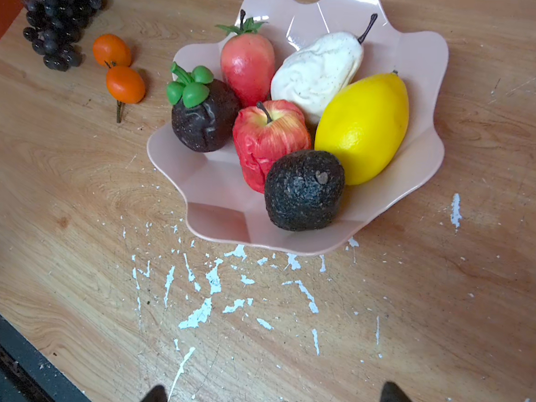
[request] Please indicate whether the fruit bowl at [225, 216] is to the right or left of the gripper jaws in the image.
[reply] left
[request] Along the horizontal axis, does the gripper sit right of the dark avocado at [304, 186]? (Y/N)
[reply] N.
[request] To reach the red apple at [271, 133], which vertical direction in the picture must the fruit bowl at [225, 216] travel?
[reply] up
